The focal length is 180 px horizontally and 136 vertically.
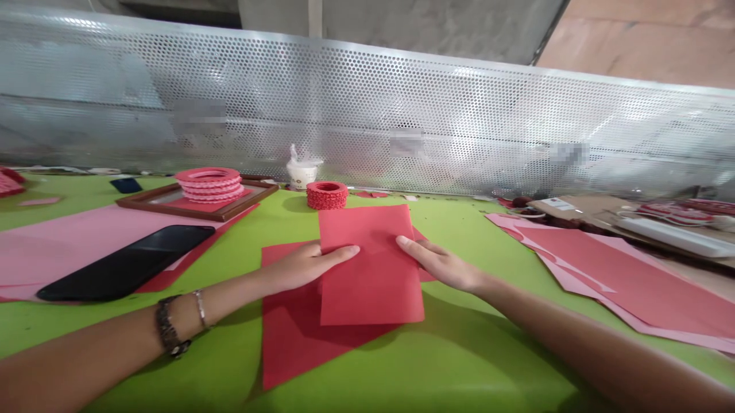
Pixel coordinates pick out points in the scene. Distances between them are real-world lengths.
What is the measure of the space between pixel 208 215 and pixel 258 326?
320 mm

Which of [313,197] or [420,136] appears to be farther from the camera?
[420,136]

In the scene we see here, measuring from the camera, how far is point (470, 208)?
60.9 centimetres

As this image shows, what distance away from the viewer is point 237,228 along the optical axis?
36.1 centimetres

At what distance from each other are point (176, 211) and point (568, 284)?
0.733 m

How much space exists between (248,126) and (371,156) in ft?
1.403

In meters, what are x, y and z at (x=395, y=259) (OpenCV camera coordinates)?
(0.037, 0.079, 0.199)

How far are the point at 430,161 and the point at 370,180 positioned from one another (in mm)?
244

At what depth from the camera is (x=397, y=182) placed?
2.425ft

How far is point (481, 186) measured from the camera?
29.94 inches

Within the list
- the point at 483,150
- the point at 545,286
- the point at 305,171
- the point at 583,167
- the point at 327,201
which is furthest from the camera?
the point at 583,167

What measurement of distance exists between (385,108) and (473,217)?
503 mm

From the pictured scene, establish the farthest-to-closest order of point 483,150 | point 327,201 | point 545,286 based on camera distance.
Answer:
point 483,150 > point 327,201 > point 545,286

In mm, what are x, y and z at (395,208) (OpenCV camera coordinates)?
(41, 5, 216)

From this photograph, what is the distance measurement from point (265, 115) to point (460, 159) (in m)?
0.689

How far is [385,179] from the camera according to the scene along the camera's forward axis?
0.733m

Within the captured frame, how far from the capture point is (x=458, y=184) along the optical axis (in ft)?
2.466

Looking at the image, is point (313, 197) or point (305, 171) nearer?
point (313, 197)

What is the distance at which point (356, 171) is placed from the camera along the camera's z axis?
0.704 m

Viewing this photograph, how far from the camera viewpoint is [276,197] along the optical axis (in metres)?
0.521

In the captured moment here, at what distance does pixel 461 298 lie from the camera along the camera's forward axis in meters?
0.235

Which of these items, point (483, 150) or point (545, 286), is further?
point (483, 150)

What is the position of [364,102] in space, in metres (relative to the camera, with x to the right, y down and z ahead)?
(0.008, -0.405, 0.536)
